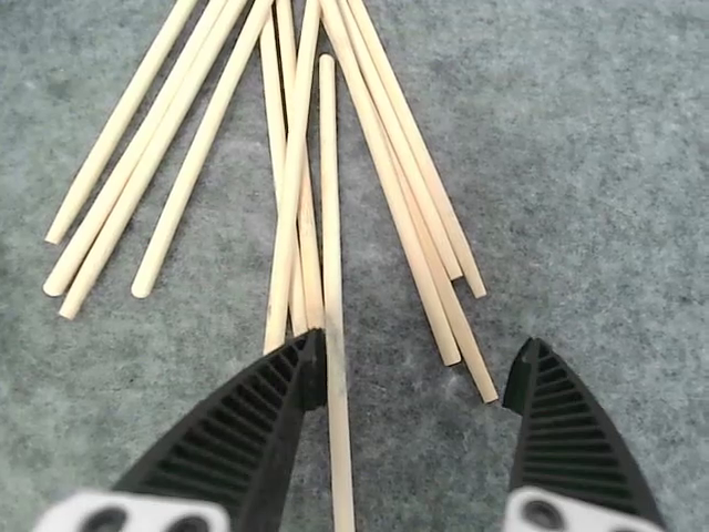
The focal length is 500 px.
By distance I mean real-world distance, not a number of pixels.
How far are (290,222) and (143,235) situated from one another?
0.159 ft

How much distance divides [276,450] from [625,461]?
0.201ft

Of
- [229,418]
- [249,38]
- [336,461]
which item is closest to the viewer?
[229,418]

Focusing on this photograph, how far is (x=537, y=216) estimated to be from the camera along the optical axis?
0.174 m

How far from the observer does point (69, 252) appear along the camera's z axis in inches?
6.19

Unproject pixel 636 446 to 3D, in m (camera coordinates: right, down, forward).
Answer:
(0.088, 0.056, 0.154)

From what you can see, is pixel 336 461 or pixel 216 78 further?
pixel 216 78

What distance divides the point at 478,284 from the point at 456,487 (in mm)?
61

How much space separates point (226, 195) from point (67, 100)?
0.067 metres

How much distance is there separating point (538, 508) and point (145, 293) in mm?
127

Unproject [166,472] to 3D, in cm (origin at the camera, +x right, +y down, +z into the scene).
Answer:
(-3.0, 3.5, 8.4)

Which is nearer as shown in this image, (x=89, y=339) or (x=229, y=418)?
(x=229, y=418)

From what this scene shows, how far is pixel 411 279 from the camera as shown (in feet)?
0.540

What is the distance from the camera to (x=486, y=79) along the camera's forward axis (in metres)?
0.188

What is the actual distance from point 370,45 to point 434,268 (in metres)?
0.087

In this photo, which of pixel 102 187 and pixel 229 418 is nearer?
pixel 229 418

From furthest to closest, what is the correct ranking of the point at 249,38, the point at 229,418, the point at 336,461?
the point at 249,38 > the point at 336,461 > the point at 229,418

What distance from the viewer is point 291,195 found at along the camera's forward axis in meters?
0.164

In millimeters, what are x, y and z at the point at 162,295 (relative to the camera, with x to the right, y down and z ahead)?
(-59, 10, 159)

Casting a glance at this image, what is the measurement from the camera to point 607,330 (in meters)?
0.164

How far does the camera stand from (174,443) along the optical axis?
8.8 cm

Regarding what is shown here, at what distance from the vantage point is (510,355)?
160mm

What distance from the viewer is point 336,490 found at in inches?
5.60
